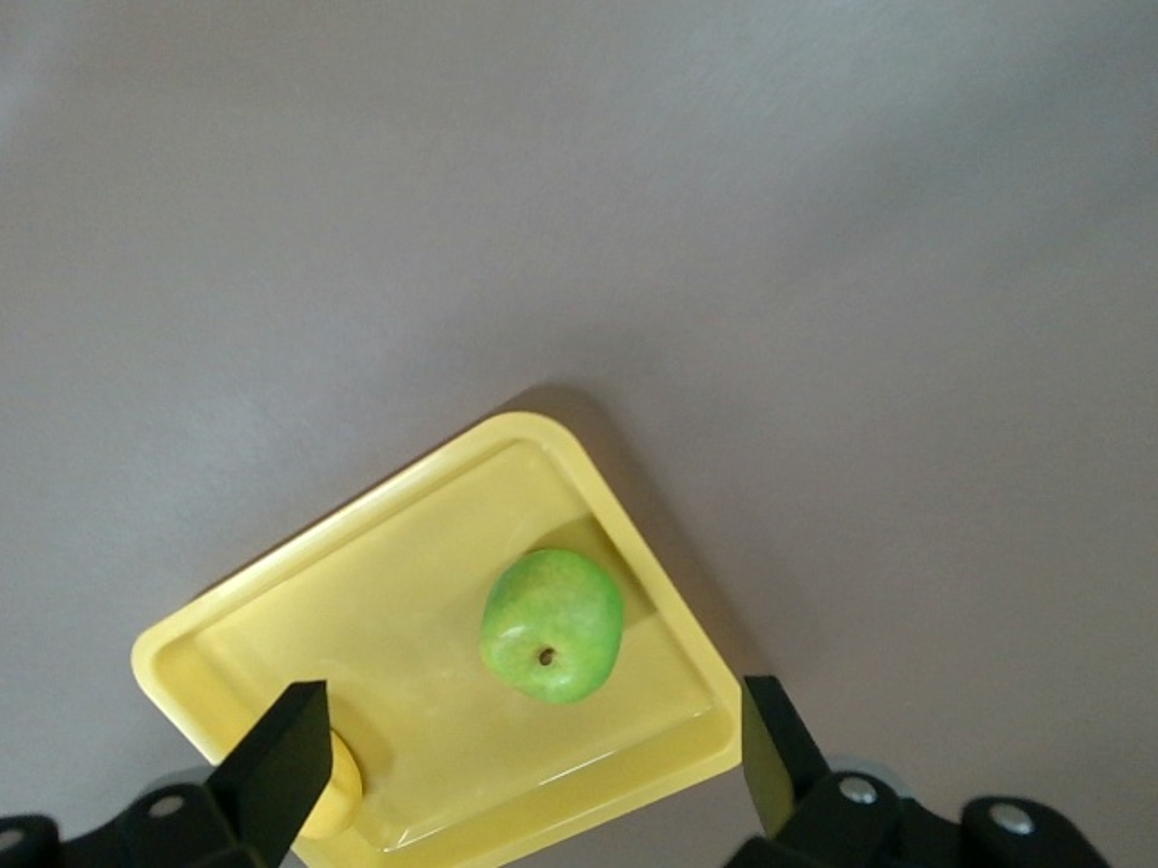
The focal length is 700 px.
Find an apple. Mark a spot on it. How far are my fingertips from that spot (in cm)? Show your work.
Where the fingertips would meet: at (537, 691), depth ≈ 16.4 cm
Apple: at (552, 624), depth ≈ 35.8 cm
Ahead = object depth − fingertip depth = 35.8 − 16.4 = 19.4 cm
Right of the fingertips ≈ -0.5 cm
Down from the fingertips ≈ 3.6 cm
Straight-line distance = √(ahead² + right² + down²) = √(19.4² + (-0.5)² + 3.6²) = 19.7 cm
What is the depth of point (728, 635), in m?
0.434
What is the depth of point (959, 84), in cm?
32.5
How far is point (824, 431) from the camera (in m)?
0.387
